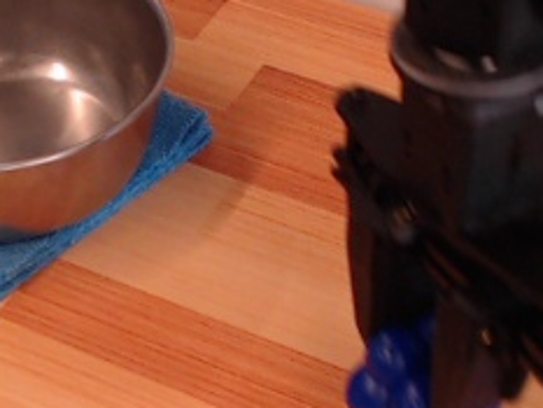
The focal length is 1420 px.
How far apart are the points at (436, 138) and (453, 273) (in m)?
0.044
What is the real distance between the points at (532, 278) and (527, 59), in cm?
5.1
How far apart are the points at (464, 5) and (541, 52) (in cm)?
2.3
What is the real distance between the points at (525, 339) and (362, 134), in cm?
7.2
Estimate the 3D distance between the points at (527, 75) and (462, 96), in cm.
1.5
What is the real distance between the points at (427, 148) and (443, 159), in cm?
0.7
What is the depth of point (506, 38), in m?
0.311
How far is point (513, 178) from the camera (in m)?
0.343
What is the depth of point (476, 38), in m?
0.315
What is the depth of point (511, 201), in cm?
34.8
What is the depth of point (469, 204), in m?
0.340
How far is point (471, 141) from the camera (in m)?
0.328
